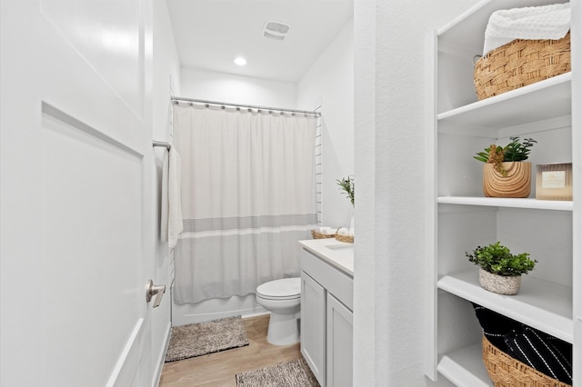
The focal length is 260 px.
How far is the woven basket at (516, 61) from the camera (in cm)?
73.2
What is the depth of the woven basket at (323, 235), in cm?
215.6
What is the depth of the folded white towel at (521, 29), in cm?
68.9
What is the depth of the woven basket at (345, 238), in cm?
188.1
